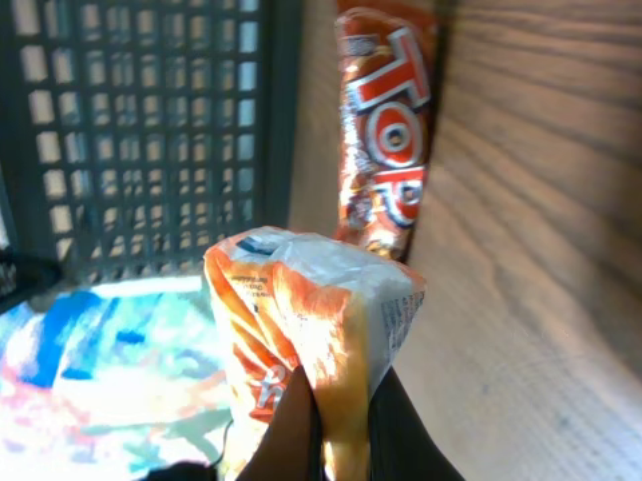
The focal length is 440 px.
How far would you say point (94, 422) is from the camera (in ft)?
3.58

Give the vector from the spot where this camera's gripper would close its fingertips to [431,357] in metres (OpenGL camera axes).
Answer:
(0.051, -0.022, -0.114)

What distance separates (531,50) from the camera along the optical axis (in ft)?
0.45

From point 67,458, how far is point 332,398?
1.32 m

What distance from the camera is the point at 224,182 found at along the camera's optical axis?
1.547 feet

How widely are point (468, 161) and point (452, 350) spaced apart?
8.3 cm

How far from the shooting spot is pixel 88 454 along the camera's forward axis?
1.12 meters

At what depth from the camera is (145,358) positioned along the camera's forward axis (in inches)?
41.83

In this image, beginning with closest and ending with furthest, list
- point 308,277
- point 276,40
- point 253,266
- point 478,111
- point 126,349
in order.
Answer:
1. point 308,277
2. point 253,266
3. point 478,111
4. point 276,40
5. point 126,349

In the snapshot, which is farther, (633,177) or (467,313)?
(467,313)

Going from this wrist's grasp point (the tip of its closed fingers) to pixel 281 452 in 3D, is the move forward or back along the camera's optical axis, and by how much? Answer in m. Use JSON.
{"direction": "back", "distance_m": 0.036}

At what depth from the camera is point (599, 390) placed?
0.12 m

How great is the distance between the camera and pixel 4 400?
1.02 m

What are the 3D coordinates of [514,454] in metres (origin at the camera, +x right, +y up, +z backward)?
(0.070, -0.077, -0.154)

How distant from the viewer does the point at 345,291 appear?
76 mm

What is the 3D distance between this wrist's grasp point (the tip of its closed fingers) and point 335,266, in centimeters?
3.0

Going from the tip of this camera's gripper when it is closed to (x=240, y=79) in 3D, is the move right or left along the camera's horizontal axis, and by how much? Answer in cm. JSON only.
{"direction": "left", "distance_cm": 8.3}

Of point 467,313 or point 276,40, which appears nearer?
point 467,313

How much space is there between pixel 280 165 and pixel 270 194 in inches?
1.42

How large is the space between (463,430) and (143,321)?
977 mm

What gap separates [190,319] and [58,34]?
2.593 ft

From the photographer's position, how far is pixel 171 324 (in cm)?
105.1

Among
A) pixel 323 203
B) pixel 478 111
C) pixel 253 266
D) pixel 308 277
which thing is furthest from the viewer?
pixel 323 203

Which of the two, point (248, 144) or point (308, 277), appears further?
point (248, 144)

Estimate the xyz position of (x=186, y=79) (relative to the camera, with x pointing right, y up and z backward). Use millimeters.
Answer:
(-128, 153, -414)

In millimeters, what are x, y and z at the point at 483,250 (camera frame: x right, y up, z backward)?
(63, -4, -166)

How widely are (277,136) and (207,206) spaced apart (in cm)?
10.7
